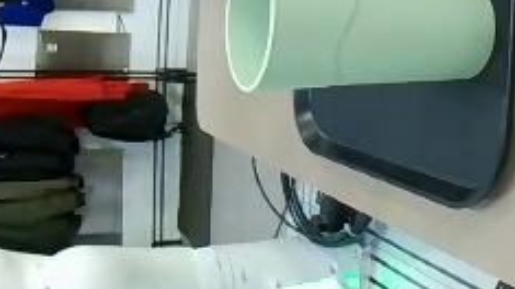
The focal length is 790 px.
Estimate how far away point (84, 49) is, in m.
4.139
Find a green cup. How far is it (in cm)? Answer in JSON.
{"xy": [314, 20], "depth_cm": 44.2}
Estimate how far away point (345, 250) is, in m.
0.994
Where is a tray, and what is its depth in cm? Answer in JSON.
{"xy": [430, 139], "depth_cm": 58.3}
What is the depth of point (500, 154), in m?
0.489
